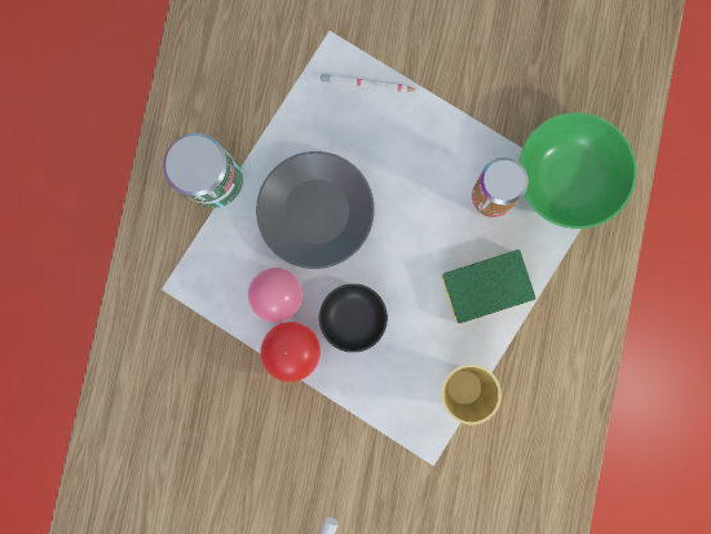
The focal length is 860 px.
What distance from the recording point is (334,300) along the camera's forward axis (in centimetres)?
106.8

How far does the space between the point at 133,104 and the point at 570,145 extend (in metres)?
1.22

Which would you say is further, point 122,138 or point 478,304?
point 122,138

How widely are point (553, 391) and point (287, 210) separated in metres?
0.40

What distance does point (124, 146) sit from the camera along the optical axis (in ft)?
6.49

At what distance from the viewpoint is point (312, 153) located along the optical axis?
107.0 cm

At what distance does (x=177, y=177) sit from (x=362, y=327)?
0.29m

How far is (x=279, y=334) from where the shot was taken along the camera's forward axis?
3.344 feet

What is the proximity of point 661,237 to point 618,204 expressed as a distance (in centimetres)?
94.5

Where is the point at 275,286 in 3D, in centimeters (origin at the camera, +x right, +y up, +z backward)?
(-9.4, -2.3, -101.9)

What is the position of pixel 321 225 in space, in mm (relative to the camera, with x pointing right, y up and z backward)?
(-43, 52, -1082)

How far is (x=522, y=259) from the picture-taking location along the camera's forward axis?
40.81 inches

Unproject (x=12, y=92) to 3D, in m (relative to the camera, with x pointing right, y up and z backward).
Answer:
(-0.798, 0.406, -2.001)

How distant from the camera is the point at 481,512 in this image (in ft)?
3.46

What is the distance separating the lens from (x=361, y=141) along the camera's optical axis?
42.93 inches

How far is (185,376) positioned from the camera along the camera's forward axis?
3.555ft

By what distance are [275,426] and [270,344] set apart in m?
0.12

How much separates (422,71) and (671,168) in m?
1.02

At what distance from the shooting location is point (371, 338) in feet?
3.48
